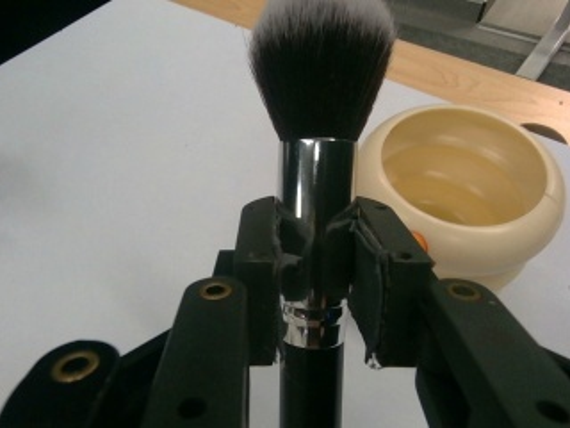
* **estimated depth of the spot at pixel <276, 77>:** 0.08 m
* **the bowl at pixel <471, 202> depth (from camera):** 0.26 m
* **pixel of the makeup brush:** <319, 191>
